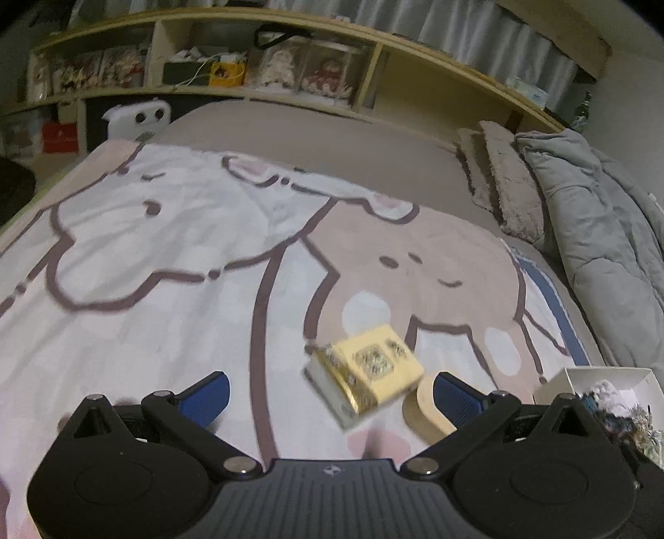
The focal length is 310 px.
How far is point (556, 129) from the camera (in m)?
0.737
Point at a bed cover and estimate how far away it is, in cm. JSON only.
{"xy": [164, 266], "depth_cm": 24.4}
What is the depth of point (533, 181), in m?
0.596
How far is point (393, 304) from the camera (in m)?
0.294
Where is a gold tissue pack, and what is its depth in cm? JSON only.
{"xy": [358, 373], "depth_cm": 20.0}
